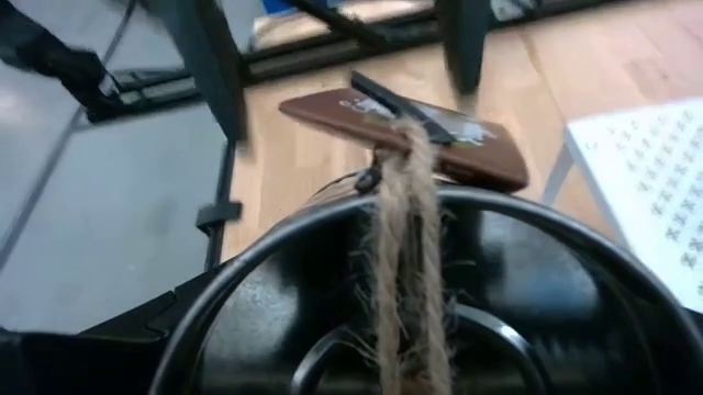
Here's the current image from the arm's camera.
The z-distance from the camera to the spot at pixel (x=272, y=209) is 43.9 centimetres.
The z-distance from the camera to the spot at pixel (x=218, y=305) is 7.4 centimetres.
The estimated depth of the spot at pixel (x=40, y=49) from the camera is 46.4 centimetres.
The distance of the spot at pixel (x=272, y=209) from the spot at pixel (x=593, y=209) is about 35.0 centimetres.
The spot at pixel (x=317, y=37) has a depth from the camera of 56.3 centimetres.
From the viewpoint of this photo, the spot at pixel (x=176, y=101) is 58.7 centimetres away.
